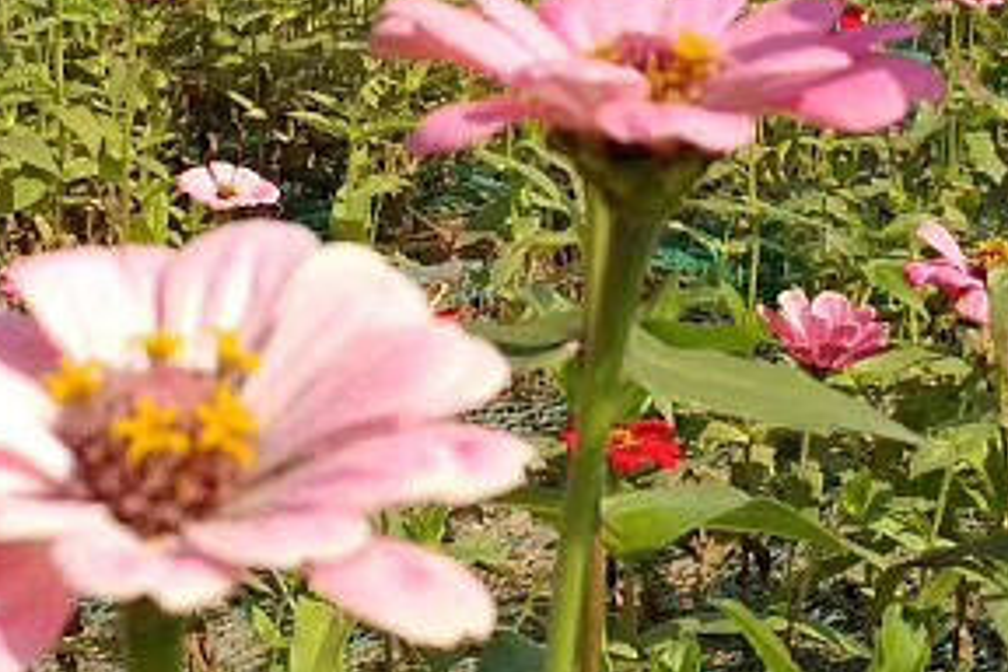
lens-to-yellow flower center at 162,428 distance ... 10.4in
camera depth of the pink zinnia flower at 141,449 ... 10.4in
